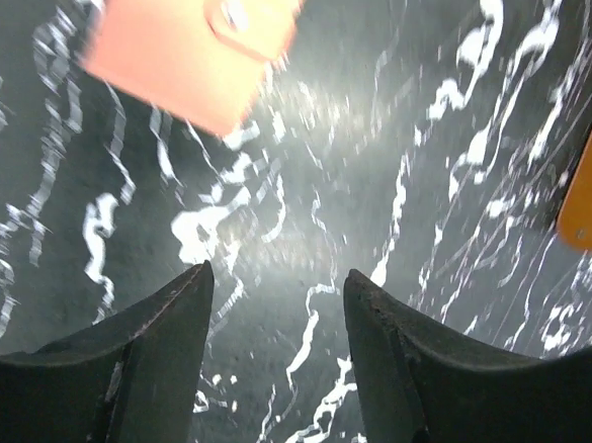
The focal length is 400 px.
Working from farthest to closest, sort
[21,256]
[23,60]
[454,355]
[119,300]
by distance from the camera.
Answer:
[119,300] → [21,256] → [23,60] → [454,355]

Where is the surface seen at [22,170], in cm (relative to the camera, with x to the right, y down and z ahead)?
(-13.9, -2.6, 19.5)

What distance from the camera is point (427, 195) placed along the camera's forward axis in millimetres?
263

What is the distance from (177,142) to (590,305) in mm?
358

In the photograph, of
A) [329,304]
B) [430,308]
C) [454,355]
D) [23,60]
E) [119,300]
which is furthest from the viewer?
[430,308]

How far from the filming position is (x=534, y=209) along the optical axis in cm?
29.0

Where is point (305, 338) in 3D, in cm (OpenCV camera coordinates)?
(0.6, 8.1, 27.5)

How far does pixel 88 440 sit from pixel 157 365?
26 mm

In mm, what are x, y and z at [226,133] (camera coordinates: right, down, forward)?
(-35, -45, 199)

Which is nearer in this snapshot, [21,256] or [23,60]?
[23,60]

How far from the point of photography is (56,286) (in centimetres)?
21.8

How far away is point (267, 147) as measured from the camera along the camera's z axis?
22.4 cm

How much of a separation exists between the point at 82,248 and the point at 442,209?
0.738 ft

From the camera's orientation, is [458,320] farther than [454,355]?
Yes

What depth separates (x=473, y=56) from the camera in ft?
0.784

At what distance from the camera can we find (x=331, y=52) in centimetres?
21.7

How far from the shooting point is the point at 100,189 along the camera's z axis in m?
0.208

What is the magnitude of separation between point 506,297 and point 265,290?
0.633ft

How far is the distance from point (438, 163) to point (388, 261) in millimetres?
72

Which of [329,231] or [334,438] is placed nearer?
[329,231]

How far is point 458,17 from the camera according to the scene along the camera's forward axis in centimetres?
22.9

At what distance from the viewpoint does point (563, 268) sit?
0.318 m

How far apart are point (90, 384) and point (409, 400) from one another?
0.056 meters
